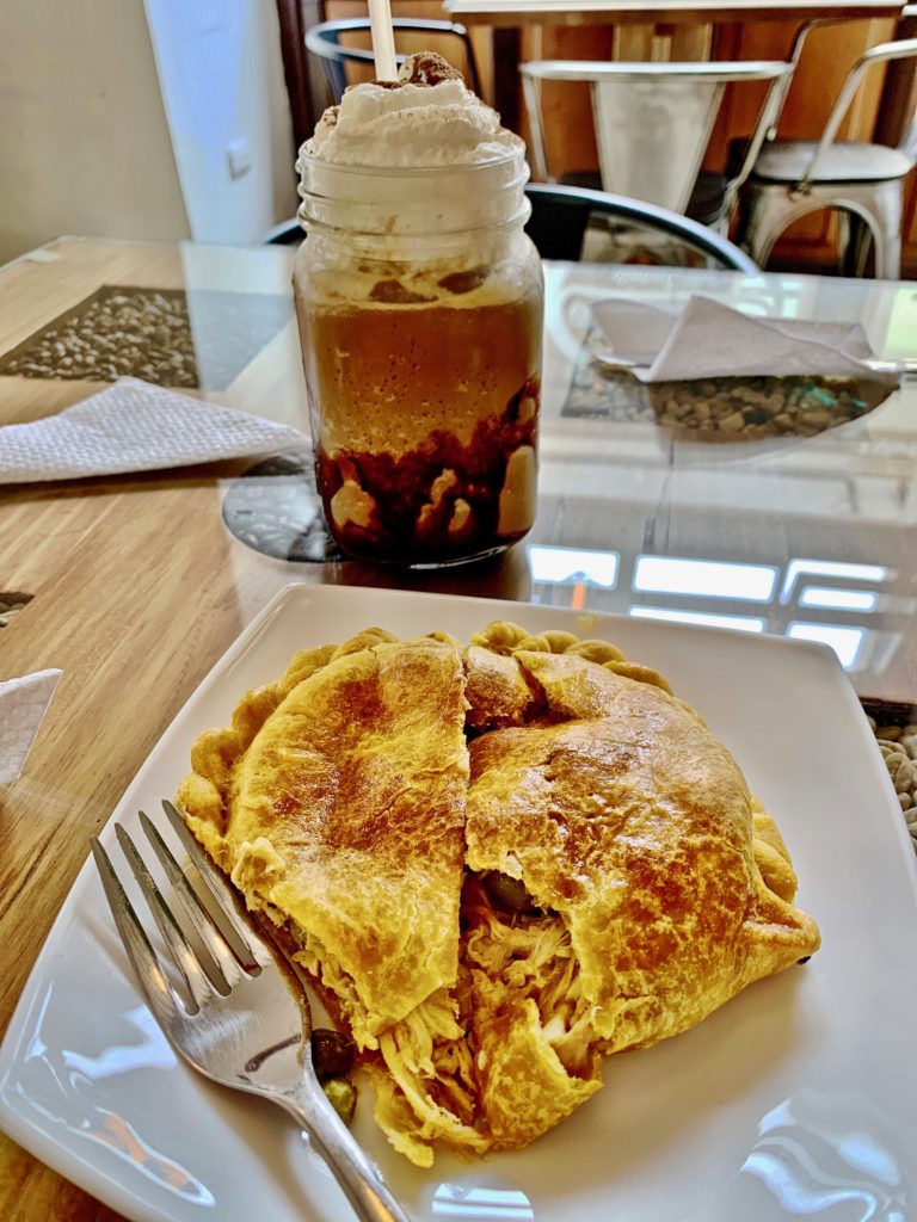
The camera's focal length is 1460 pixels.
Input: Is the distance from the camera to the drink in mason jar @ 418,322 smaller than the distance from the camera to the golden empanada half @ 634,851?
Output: No
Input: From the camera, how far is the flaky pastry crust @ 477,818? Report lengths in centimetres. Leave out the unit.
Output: 34.3
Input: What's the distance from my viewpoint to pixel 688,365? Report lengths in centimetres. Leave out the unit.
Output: 60.5
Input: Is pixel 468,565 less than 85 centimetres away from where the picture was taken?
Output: Yes
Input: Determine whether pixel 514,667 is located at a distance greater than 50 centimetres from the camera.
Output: No
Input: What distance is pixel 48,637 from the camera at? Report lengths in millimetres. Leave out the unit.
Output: 463
